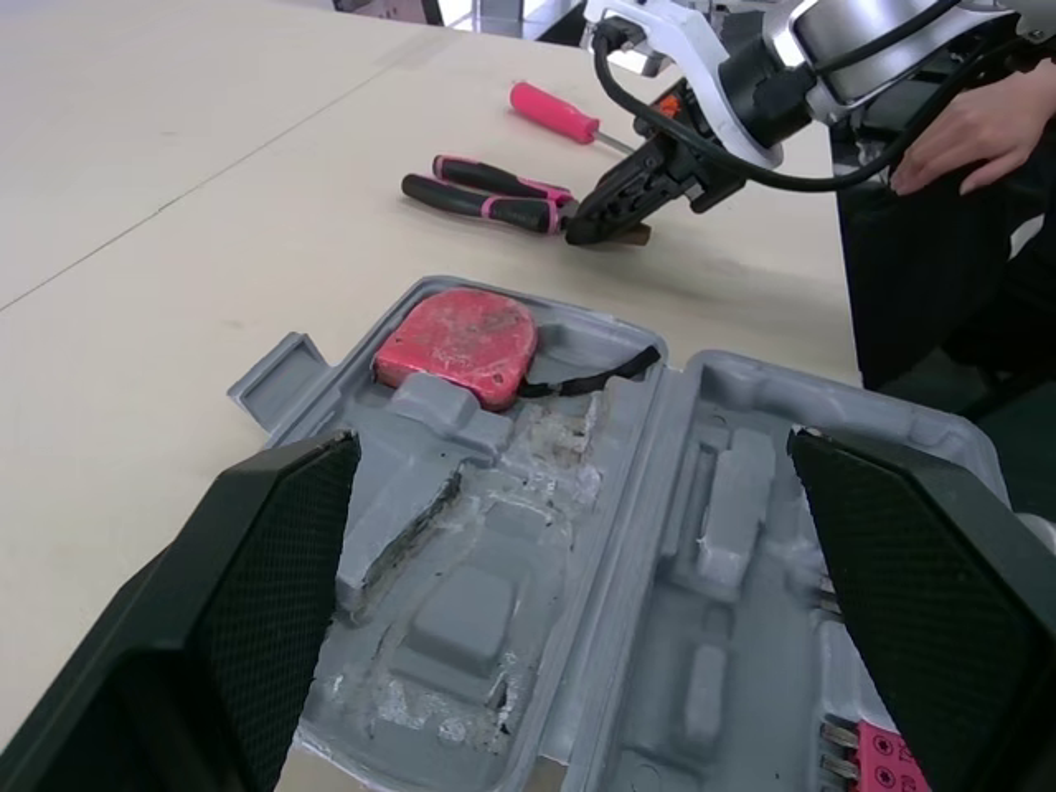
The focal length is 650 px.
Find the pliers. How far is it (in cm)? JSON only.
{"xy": [500, 197], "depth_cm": 39.2}
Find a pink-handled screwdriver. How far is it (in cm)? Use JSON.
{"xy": [533, 103], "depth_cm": 51.7}
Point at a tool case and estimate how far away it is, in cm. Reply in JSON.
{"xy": [621, 586], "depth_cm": 19.5}
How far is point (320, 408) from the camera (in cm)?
24.1
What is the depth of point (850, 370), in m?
0.309
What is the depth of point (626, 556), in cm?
20.2
